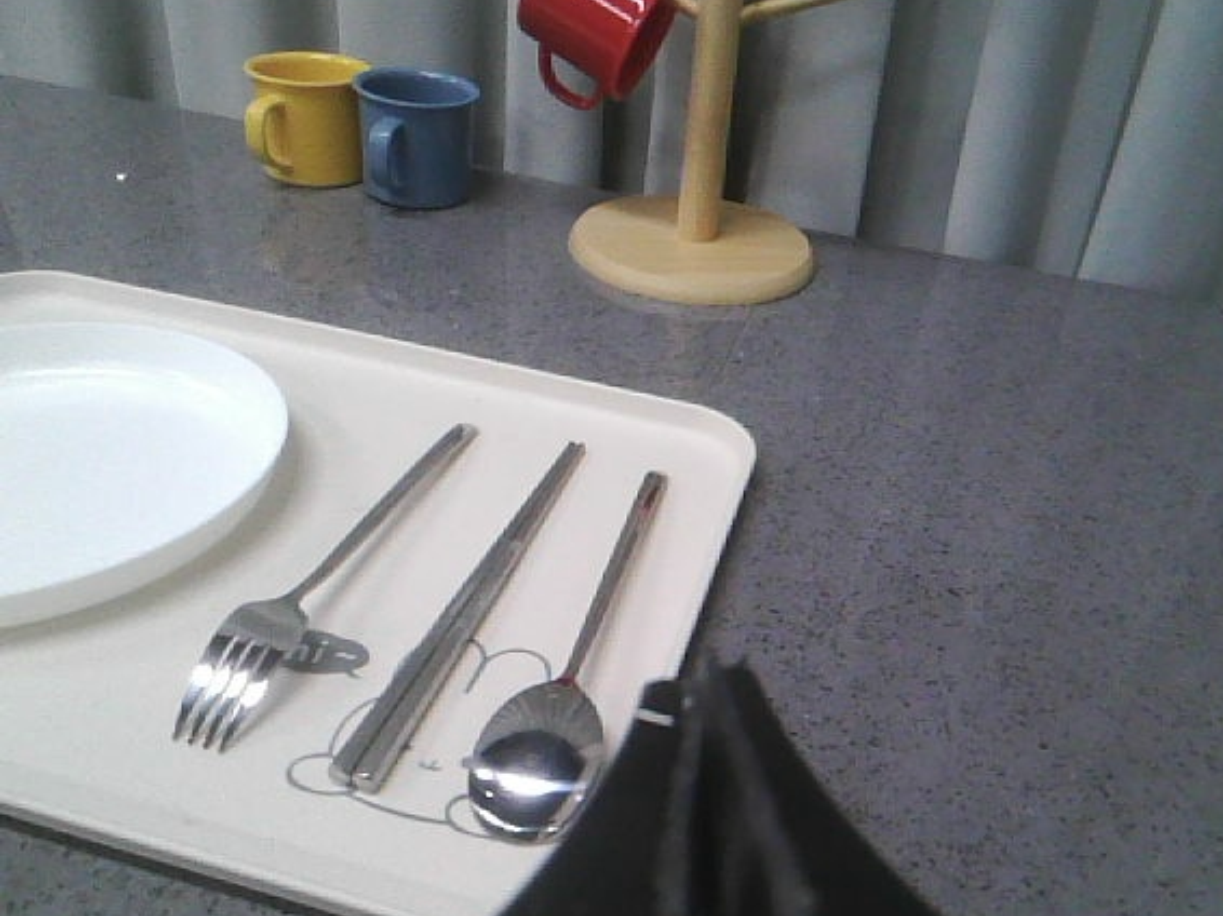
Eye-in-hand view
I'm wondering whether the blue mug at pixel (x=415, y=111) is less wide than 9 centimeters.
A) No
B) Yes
B
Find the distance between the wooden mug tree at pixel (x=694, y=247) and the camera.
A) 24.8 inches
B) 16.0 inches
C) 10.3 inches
A
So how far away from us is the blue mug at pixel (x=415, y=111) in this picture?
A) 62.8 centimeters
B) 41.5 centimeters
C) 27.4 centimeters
A
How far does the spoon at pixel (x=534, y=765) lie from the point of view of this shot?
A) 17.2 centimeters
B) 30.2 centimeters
B
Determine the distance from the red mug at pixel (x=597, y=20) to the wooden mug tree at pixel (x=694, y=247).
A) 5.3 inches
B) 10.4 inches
A
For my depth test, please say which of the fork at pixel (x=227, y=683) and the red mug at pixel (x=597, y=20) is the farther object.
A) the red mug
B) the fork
A
